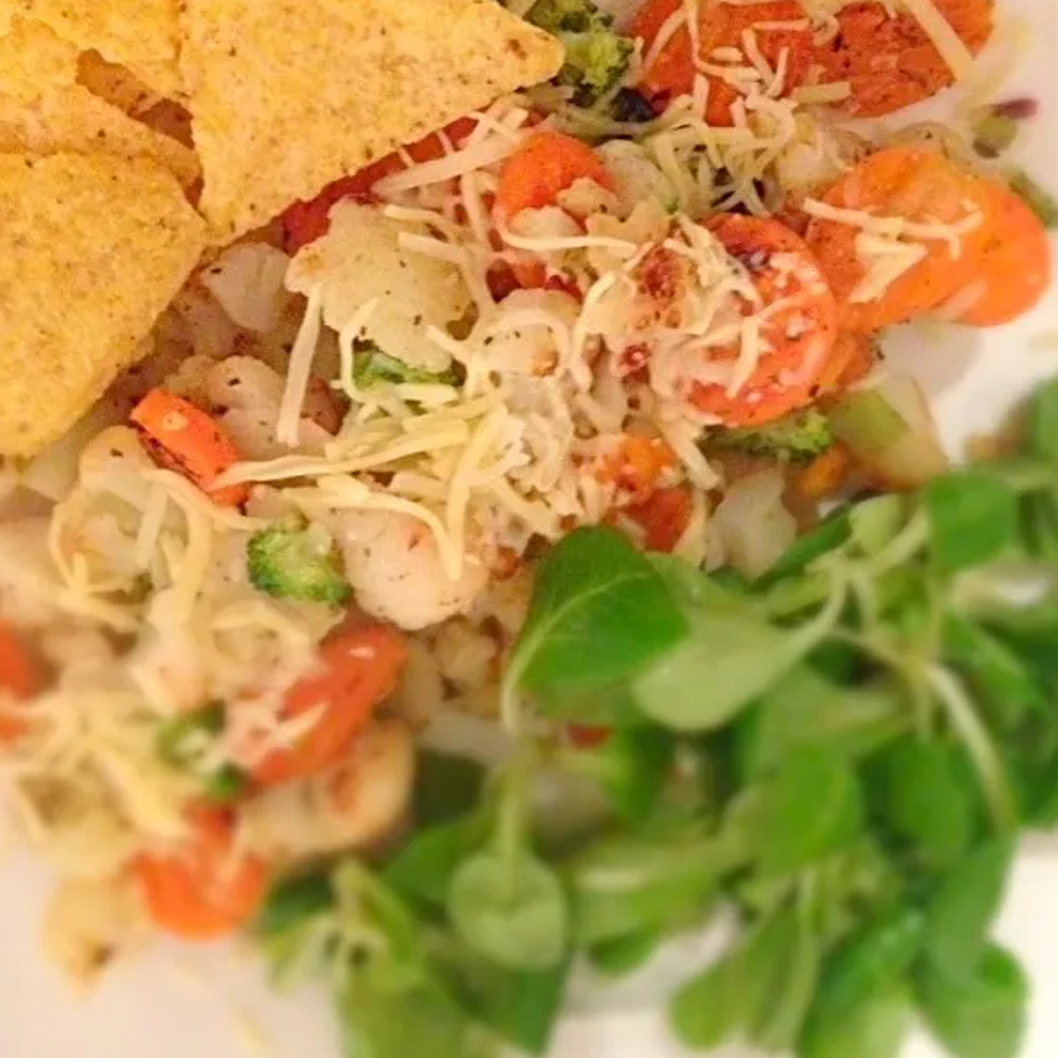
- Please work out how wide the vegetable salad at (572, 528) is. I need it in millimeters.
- 150 millimeters.
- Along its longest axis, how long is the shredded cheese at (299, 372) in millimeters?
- 23 millimeters.
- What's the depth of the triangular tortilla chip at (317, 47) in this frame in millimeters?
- 332 millimeters.
